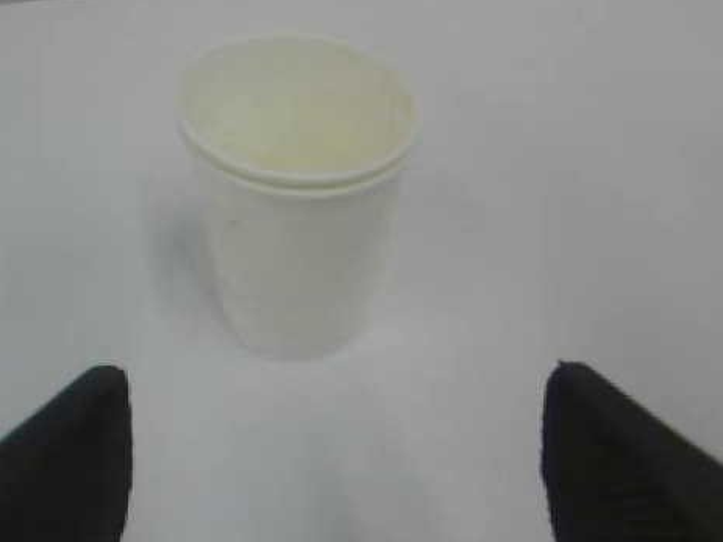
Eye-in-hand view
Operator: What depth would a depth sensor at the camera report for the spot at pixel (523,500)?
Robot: 0.224m
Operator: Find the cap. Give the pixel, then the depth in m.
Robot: I'd need a view that shows the cap, and this one doesn't.
